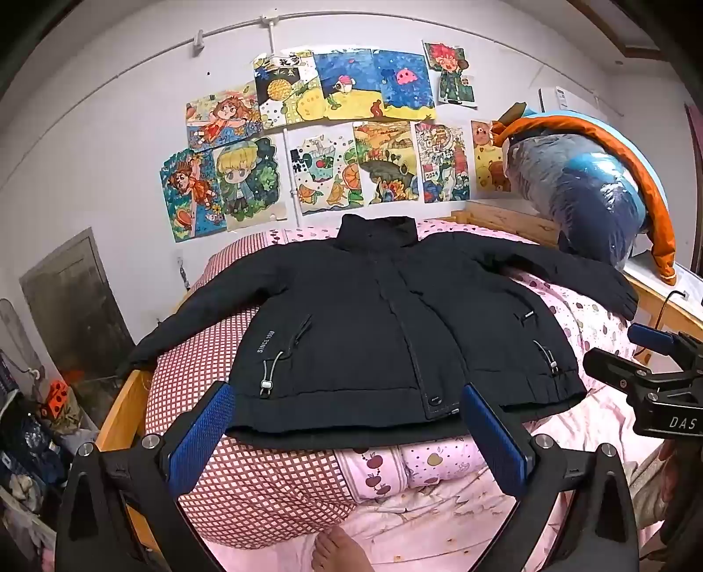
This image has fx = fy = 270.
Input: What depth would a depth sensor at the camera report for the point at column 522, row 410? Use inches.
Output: ~9.8 inches
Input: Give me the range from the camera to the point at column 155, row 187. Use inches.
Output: ~30.6 inches
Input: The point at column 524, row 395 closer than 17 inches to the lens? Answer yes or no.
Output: yes
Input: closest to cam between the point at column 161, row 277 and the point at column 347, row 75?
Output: the point at column 347, row 75
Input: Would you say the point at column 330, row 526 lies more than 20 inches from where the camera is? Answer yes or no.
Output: no
